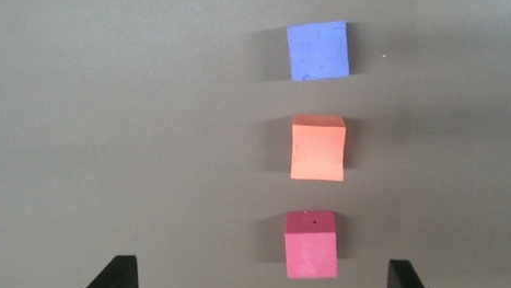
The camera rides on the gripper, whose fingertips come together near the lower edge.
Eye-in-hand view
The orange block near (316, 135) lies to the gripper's right.
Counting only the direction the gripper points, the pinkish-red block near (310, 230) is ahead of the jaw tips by 0.331 m.
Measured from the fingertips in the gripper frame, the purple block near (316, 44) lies 0.038 m right, 0.119 m up and 0.292 m forward.
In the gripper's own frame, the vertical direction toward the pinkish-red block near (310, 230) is down.
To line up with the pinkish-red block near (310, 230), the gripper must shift right.
